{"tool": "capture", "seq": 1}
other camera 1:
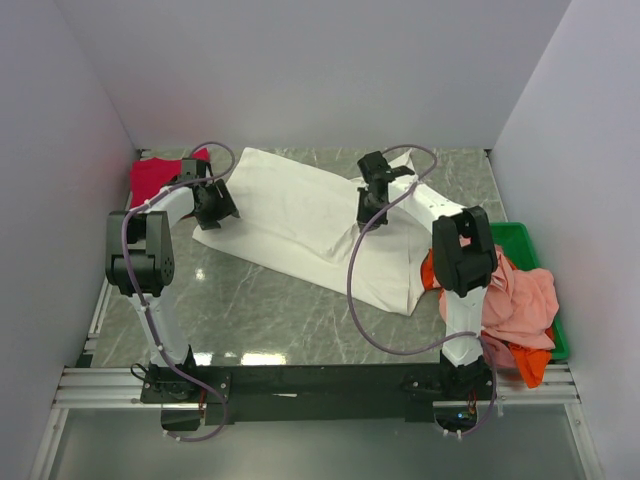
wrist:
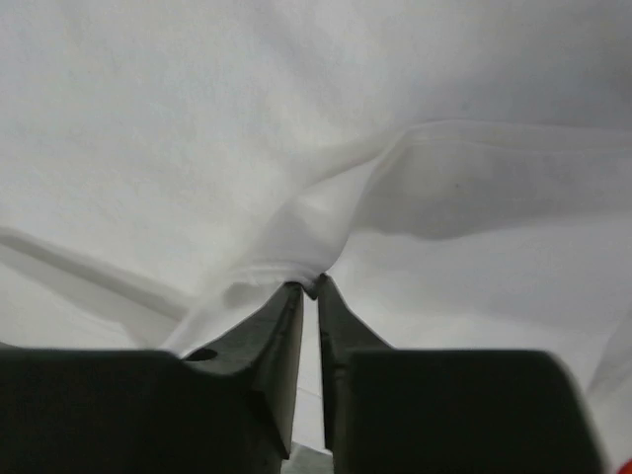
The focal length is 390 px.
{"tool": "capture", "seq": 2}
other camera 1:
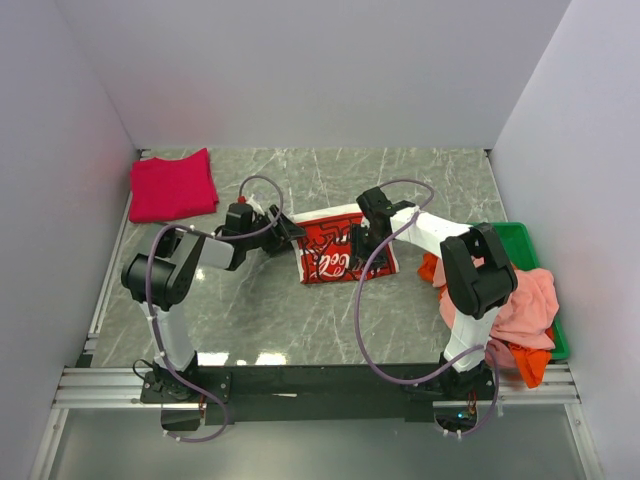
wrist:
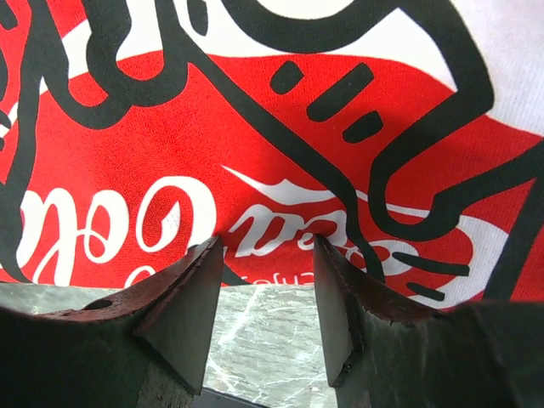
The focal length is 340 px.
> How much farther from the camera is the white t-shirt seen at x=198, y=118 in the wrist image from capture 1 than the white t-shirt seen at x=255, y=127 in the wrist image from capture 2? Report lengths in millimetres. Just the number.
49
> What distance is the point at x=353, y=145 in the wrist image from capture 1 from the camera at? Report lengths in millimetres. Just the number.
156
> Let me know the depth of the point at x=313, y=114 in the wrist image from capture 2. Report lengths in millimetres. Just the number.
107
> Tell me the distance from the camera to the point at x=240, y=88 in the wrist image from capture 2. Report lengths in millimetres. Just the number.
107
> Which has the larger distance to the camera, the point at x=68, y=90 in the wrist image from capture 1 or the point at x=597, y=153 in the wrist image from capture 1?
point at x=68, y=90 in the wrist image from capture 1
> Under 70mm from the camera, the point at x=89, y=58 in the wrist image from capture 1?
no
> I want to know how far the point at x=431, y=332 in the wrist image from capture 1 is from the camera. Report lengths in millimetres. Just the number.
204
